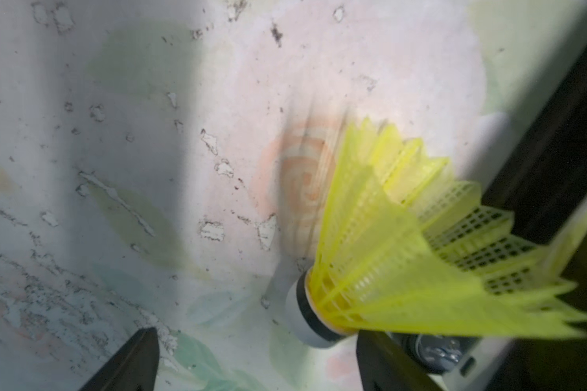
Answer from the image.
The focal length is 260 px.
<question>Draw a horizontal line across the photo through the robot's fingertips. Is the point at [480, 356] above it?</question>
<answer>no</answer>
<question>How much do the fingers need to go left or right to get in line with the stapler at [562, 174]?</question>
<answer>right: 10.2 cm</answer>
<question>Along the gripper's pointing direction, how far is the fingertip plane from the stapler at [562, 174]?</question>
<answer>about 1.8 cm</answer>
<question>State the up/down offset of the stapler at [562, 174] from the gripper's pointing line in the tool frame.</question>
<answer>up: 5.0 cm</answer>
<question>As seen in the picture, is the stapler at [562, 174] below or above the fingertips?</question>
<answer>above</answer>
